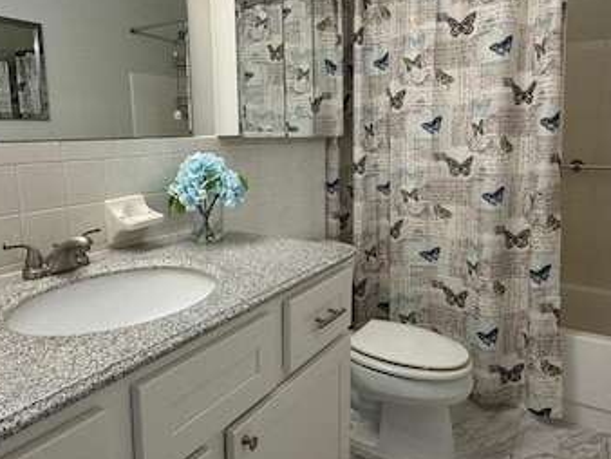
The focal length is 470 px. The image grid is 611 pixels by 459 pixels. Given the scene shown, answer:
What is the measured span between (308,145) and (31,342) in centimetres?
144

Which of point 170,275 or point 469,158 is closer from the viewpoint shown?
point 170,275

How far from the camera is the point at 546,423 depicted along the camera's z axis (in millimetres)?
1962

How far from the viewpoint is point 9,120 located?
0.98m

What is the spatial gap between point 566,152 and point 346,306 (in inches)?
75.6

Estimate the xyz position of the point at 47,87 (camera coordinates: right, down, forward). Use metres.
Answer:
(-0.59, -0.33, 1.05)

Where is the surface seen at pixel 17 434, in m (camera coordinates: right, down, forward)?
(-0.32, 0.23, 0.54)

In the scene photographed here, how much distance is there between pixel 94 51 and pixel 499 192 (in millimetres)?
1445

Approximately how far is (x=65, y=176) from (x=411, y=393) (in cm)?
124

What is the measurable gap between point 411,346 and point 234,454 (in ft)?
3.15

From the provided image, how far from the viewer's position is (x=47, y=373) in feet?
2.02

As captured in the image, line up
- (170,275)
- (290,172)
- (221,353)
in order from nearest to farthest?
(221,353) < (170,275) < (290,172)

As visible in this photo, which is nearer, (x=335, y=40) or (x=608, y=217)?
(x=335, y=40)

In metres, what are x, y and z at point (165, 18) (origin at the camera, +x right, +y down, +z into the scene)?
(-0.40, -0.60, 1.29)

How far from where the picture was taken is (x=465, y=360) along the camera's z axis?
164 centimetres

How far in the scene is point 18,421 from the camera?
529 millimetres

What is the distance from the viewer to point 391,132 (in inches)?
78.7

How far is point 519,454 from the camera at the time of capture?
5.90 feet

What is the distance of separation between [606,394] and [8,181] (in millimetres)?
2109

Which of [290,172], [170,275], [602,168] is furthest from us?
[602,168]

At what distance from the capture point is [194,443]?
81 cm

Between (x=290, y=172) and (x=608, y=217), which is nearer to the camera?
(x=290, y=172)

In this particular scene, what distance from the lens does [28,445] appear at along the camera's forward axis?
561 mm
